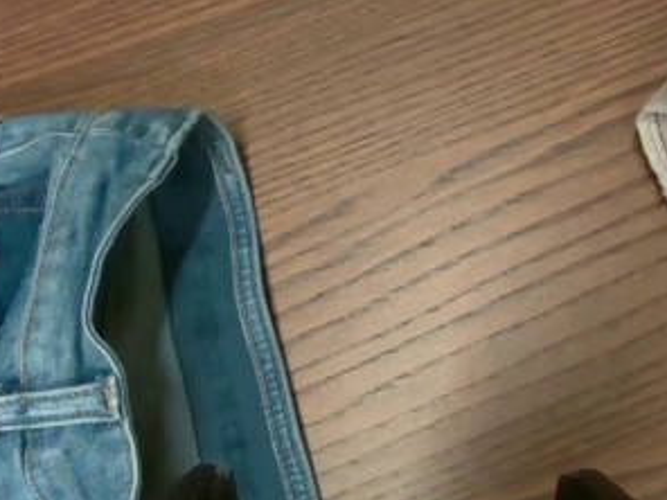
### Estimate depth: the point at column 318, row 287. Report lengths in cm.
27.6 cm.

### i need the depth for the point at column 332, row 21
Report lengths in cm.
28.8 cm.

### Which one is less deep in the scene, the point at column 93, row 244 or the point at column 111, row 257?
The point at column 93, row 244.

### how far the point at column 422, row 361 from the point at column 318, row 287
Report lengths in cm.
4.7 cm.

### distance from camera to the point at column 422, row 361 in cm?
26.4 cm.

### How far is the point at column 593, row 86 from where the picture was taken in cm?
26.3 cm.

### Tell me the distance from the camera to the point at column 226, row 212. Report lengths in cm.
28.6 cm.

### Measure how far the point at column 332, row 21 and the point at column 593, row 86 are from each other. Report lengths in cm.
10.4 cm.

